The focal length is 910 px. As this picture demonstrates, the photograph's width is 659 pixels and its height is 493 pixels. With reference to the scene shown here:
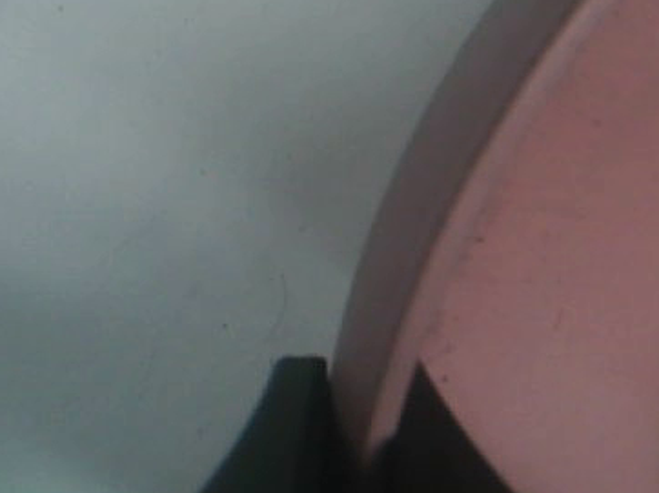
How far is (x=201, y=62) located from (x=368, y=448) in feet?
0.427

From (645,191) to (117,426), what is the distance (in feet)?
0.538

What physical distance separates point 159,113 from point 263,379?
0.278ft

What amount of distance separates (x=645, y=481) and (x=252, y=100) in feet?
0.409

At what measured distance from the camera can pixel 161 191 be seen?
0.215 metres

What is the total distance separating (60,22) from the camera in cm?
18.8

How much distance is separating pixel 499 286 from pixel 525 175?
0.57 inches

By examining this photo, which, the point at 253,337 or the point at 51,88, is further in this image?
the point at 253,337

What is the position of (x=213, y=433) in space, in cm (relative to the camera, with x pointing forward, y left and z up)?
(25.4, 3.2, -5.1)

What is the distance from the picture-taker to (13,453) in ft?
0.748

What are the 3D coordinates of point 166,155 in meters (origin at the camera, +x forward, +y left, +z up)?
(0.212, 0.038, 0.021)

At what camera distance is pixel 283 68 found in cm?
21.6

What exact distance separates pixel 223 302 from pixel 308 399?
0.448 feet

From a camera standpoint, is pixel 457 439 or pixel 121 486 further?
pixel 121 486

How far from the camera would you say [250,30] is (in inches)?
8.19

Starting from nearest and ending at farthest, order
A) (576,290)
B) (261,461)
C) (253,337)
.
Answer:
(261,461)
(576,290)
(253,337)

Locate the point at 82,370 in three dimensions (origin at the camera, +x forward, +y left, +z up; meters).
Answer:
(0.227, 0.060, -0.030)

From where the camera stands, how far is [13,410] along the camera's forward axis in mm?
223

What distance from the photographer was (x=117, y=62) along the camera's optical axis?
19.7 cm

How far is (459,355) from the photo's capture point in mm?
115

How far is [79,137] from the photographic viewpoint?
0.658ft

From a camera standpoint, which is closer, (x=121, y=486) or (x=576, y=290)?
(x=576, y=290)

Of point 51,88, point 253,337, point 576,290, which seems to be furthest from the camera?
point 253,337
